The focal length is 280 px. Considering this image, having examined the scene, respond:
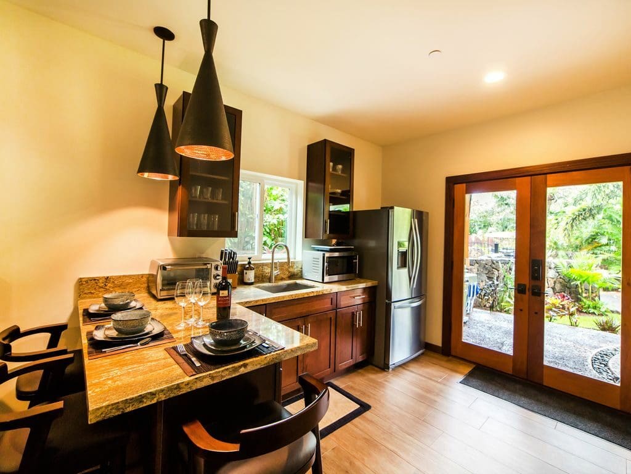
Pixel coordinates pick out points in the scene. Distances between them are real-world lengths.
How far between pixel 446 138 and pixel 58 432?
161 inches

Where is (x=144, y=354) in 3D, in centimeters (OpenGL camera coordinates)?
(-71, -49, -118)

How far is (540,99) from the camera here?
2.70 metres

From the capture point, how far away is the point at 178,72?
239 cm

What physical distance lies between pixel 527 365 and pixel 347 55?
334cm

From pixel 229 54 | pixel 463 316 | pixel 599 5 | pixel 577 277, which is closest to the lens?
pixel 599 5

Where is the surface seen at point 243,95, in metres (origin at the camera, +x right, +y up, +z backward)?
(-0.71, 1.38, -2.79)

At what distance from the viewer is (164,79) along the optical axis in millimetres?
2326

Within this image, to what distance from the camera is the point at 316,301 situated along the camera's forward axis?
2.61 meters

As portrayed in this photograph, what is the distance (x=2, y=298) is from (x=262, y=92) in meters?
2.48

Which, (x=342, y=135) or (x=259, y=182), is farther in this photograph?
(x=342, y=135)

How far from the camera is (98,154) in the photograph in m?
2.05

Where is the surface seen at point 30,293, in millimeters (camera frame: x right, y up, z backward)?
(-1833, -363, -1829)

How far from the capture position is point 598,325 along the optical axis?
8.27 ft

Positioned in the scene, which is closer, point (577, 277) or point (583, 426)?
point (583, 426)

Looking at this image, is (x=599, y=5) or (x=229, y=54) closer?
(x=599, y=5)

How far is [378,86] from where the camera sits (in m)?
2.57

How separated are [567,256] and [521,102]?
153 cm

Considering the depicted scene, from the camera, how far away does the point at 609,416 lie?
91.6 inches

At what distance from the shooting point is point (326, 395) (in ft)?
3.38

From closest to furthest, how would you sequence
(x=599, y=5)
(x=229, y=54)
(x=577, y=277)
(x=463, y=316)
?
1. (x=599, y=5)
2. (x=229, y=54)
3. (x=577, y=277)
4. (x=463, y=316)

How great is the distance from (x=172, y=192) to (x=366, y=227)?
2.02 metres

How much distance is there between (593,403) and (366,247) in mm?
2411
